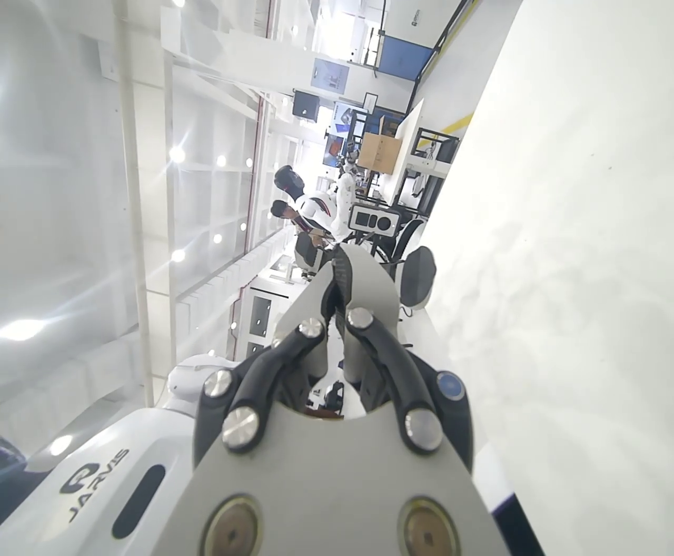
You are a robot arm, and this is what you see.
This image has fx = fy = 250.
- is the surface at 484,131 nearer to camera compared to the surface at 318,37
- yes
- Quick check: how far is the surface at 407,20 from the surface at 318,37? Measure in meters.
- 1.96 meters
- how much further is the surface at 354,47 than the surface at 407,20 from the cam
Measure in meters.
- 1.16 meters
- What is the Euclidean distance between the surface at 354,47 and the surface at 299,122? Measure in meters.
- 1.65 meters
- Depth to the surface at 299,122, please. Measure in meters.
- 5.06 meters
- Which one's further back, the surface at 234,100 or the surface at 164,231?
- the surface at 234,100
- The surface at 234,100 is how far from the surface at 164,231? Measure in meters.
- 2.69 meters
